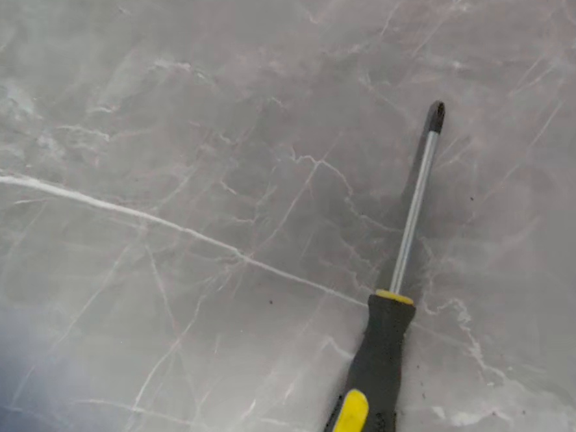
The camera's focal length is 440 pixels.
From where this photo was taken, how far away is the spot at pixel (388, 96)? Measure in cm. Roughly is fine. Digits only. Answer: 18
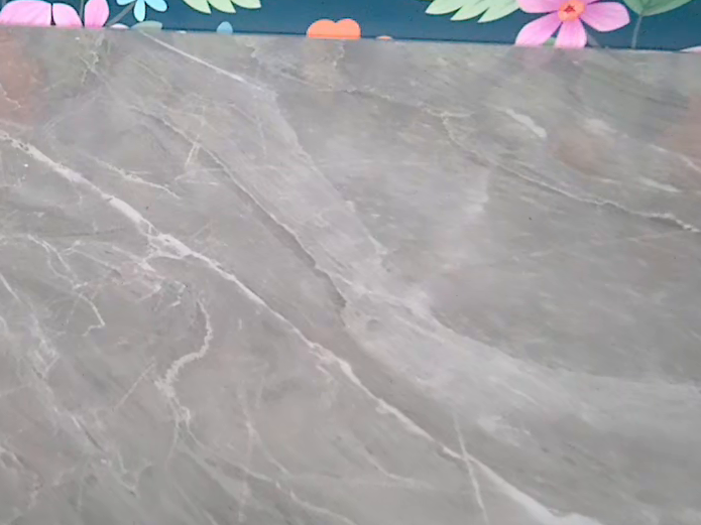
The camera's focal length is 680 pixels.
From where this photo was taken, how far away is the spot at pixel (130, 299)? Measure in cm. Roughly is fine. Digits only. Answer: 25
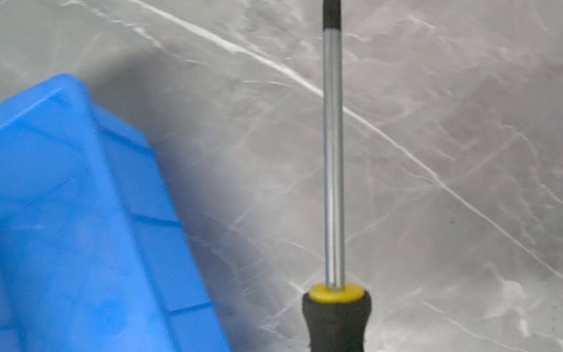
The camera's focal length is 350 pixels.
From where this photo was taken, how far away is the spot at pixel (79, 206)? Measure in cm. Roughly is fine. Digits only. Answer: 24
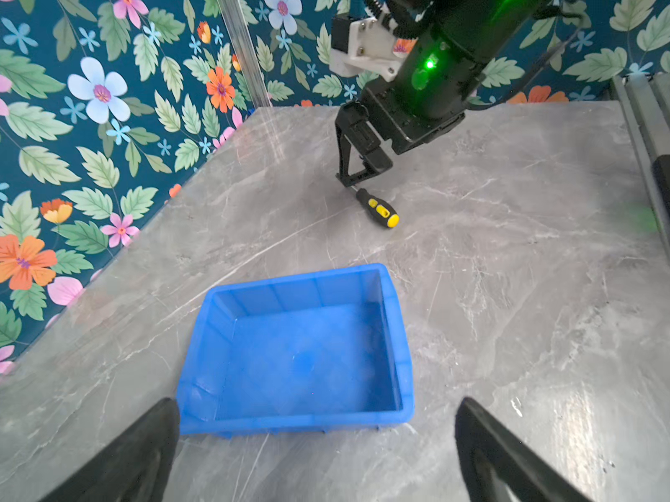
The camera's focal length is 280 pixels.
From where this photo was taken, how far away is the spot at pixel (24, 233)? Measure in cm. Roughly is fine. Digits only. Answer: 38
